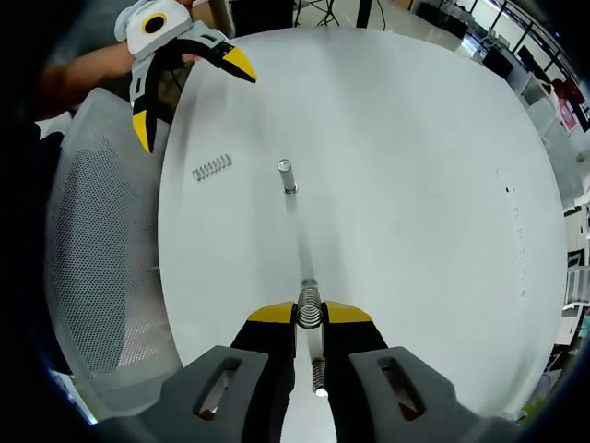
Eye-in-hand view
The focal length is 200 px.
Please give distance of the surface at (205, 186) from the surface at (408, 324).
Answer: Roughly 300 millimetres in a straight line.
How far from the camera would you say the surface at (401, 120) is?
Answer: The surface at (401, 120) sits about 240 millimetres away.
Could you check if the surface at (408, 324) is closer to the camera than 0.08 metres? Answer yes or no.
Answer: no
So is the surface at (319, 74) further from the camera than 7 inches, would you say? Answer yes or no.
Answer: yes
